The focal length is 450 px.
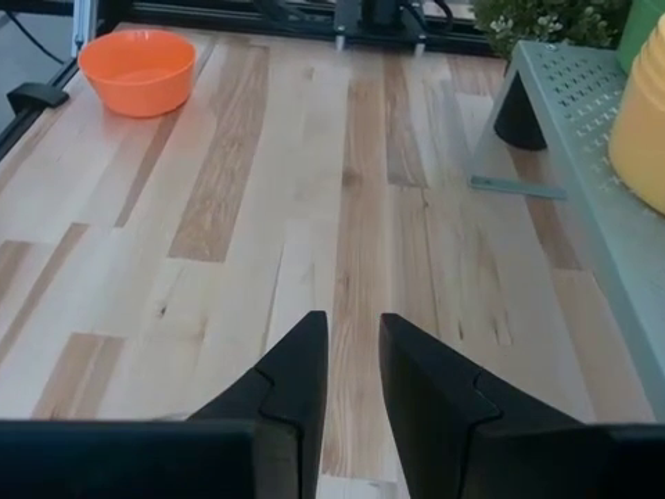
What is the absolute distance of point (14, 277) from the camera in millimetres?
324

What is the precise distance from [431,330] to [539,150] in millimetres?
273

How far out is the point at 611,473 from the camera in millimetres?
37

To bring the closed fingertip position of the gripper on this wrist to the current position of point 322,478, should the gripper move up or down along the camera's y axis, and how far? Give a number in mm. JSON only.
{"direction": "down", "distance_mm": 111}

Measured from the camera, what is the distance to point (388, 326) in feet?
0.326

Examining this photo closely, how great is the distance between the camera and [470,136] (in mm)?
501

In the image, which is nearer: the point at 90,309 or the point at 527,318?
the point at 90,309

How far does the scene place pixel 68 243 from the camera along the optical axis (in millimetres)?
350

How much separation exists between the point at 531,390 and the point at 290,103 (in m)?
0.381

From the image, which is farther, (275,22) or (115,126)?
(275,22)

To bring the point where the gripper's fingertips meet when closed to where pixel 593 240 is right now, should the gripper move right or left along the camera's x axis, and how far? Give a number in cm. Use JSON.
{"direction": "right", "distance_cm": 11.7}

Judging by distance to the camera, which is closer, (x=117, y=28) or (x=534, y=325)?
(x=534, y=325)

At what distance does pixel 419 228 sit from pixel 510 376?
5.69 inches

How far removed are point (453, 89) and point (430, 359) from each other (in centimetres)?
55.0

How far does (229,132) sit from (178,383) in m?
0.279

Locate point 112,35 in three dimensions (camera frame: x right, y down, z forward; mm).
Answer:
(-243, -237, 486)

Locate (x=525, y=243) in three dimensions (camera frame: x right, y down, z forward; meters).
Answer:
(0.166, -0.005, 0.398)

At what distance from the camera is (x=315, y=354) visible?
0.080 m

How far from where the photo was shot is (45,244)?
13.70 inches

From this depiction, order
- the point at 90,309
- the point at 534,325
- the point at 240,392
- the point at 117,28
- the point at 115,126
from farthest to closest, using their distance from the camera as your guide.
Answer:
the point at 117,28, the point at 115,126, the point at 534,325, the point at 90,309, the point at 240,392

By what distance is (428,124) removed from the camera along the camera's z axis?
511 millimetres

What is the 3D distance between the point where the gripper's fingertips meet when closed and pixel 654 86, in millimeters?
189

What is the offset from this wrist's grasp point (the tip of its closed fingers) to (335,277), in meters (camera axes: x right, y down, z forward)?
(-0.002, 0.002, 0.245)

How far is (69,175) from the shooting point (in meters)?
0.403

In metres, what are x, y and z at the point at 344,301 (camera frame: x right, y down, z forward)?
(0.008, 0.039, 0.339)

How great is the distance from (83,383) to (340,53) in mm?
507

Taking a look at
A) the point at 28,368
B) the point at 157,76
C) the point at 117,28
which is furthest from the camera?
the point at 117,28
